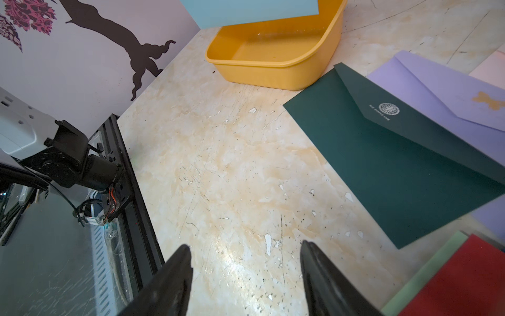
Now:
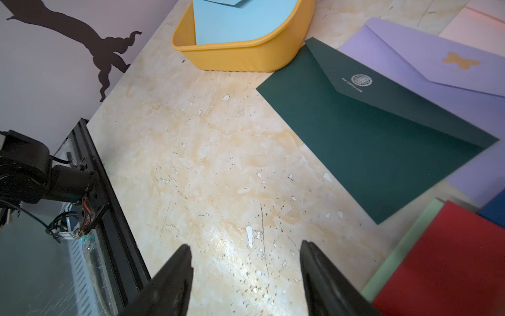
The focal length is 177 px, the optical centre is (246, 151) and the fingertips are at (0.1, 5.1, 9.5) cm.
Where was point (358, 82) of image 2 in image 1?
[386, 111]
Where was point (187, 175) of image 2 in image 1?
[210, 178]
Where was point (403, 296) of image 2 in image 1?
out of view
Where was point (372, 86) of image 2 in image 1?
[399, 116]
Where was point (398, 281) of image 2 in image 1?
[415, 307]
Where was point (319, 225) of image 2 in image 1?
[338, 242]
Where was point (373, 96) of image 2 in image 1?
[400, 126]
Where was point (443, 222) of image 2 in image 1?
[466, 255]
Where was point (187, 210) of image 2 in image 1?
[208, 211]
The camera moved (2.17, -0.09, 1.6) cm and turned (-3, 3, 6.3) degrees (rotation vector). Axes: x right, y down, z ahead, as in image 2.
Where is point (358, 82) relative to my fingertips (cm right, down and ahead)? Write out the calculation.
Same point in image 1: (386, 111)
Lens distortion: small
With the camera's turn undone = (386, 111) rotated by (3, -3, -6.3) degrees = (368, 89)
Shift in x = 368 - 358 = 10 px
Pixels from centre = 368 - 246 = 122 px
Depth = (focal length * move right - pixels from centre * move ahead) / shift = (177 * 2.17 - 122 * 1.6) / 10 = (384.09 - 195.2) / 10 = 188.89 / 10 = 18.9 cm
Right of the camera ≈ 12.0 cm
Down from the camera ≈ -6.9 cm
Offset = (right, down, depth) - fingertips = (12.0, -6.9, 18.9) - (0.1, 5.1, 9.5) = (11.9, -12.0, 9.4) cm
Is that point where the fingertips would close? no
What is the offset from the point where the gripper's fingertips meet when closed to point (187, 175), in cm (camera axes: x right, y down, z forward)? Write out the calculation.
Same point in image 1: (210, 178)
Lens distortion: small
With the camera's turn undone = (210, 178) rotated by (3, -3, -6.3) degrees = (203, 173)
Shift in x = 203 - 187 = 16 px
Pixels from centre = 203 - 246 = -43 px
Depth = (focal length * move right - pixels from centre * move ahead) / shift = (177 * 2.17 - (-43) * 1.6) / 16 = (384.09 - (-68.8)) / 16 = 452.89 / 16 = 28.3 cm
Right of the camera ≈ -9.5 cm
Down from the camera ≈ 3.6 cm
Offset = (right, down, depth) - fingertips = (-9.5, 3.6, 28.3) - (0.1, 5.1, 9.5) = (-9.6, -1.5, 18.8) cm
Is that point where the fingertips would close? no
